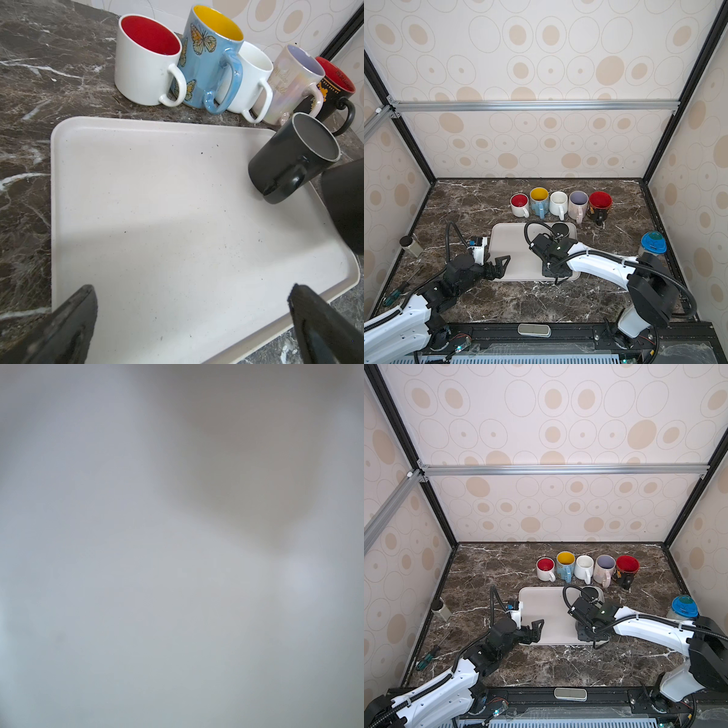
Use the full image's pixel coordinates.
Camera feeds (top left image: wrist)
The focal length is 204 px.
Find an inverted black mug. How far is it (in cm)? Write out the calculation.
Location: (293, 161)
Opposite edges: (274, 135), (309, 180)
Size in pixels = √((309 - 274)² + (180 - 135)²) = 57 px
Actual size ≈ 7.3 cm
Distance from the camera = focal length · actual size / size in pixels = 204 · 7.3 / 57 = 26.1 cm
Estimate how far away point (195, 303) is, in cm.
20.1
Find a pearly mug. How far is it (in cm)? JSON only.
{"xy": [293, 85], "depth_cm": 36.0}
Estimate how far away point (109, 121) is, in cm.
26.0
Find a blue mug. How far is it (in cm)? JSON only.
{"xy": [209, 60], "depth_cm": 29.0}
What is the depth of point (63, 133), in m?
0.23
